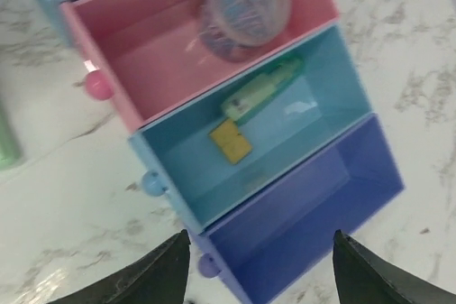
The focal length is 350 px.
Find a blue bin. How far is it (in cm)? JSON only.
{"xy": [323, 103], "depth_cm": 32.1}
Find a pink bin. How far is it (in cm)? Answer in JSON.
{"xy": [135, 28], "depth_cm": 26.5}
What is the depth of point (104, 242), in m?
0.27
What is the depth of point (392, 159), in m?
0.29
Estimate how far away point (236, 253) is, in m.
0.32
